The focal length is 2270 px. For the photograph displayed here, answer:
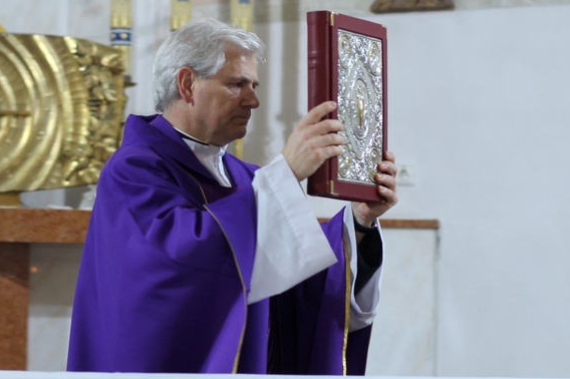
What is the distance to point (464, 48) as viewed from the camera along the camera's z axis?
12.4 metres

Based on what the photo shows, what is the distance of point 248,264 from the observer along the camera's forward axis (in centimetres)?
513

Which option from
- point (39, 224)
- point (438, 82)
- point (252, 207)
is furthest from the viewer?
point (438, 82)

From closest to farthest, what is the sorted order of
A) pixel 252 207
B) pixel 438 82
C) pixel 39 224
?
pixel 252 207, pixel 39 224, pixel 438 82

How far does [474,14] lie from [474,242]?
4.11 feet

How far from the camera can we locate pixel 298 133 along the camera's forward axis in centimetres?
520

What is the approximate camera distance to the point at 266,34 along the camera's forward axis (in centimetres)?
1329

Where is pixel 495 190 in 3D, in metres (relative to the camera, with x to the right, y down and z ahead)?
(1.13, 0.00, 12.20)

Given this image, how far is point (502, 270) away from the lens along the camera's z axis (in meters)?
12.1

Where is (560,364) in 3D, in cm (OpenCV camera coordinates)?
(143, 91, 1183)

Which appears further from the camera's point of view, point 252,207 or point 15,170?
point 15,170

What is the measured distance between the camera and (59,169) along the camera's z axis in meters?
11.3

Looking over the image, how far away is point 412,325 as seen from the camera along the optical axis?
39.1 ft

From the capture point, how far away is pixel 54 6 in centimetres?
1397

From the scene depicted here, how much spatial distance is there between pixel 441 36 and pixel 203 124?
6.55 meters

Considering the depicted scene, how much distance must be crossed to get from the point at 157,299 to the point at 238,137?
3.07 ft

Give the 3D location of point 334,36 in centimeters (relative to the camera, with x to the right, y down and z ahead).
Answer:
(12, -36, 529)

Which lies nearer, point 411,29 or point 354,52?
point 354,52

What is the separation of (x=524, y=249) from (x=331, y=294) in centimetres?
617

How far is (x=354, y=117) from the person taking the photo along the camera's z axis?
215 inches

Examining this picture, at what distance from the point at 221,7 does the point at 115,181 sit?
311 inches

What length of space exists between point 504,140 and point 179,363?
7036 millimetres

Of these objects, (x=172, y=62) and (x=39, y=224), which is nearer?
(x=172, y=62)
